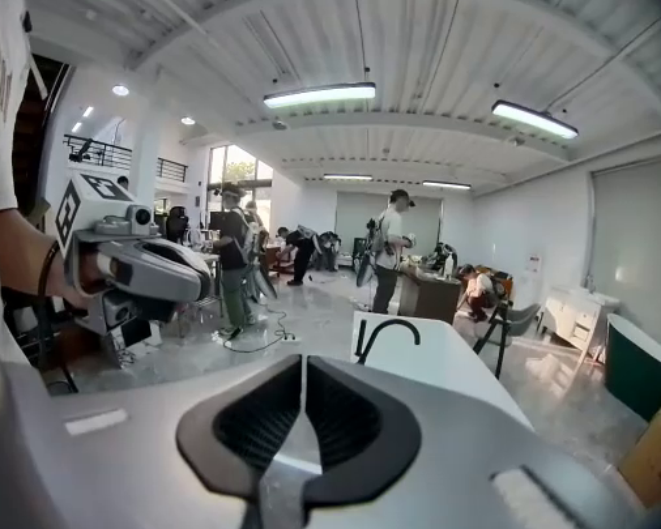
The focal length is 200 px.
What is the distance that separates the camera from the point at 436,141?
9.906 feet

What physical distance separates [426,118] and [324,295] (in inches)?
132.18

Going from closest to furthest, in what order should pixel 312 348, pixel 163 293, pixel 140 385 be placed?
pixel 163 293 < pixel 140 385 < pixel 312 348

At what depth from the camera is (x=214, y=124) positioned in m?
2.36

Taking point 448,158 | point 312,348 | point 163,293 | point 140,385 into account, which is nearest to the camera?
point 163,293

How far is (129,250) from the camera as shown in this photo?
0.12 metres

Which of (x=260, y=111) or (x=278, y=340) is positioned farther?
(x=260, y=111)

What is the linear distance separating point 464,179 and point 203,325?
615.6 centimetres

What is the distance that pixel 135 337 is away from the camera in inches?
46.17

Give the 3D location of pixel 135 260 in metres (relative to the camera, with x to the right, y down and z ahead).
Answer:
(-0.153, -0.002, 0.112)

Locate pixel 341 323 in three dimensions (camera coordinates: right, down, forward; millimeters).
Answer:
(161, 809, 2672)

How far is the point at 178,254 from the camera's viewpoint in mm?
164

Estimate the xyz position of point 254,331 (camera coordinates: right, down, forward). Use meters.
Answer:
(-0.883, 0.792, 2.138)

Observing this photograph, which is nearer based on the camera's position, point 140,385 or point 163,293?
point 163,293

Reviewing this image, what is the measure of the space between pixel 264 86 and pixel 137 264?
2.91m

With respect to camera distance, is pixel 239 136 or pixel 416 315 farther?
pixel 239 136

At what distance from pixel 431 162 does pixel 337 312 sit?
3.86m

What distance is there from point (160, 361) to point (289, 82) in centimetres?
329.9

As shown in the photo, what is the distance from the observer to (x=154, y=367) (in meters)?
1.17

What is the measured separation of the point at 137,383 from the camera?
0.94 m

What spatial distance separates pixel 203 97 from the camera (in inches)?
73.32

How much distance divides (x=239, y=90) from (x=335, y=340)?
3383 millimetres

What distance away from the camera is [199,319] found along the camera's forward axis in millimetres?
2146
